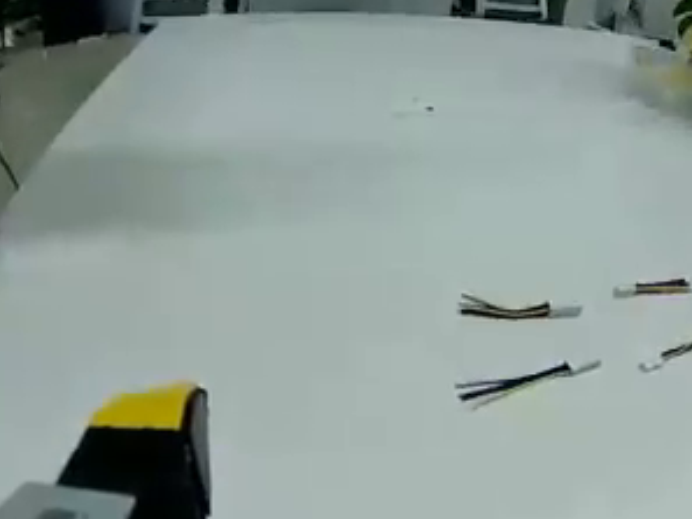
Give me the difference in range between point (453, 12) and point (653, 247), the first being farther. 243.5 centimetres
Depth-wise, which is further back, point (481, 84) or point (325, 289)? point (481, 84)
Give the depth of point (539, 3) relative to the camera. 258.5 centimetres
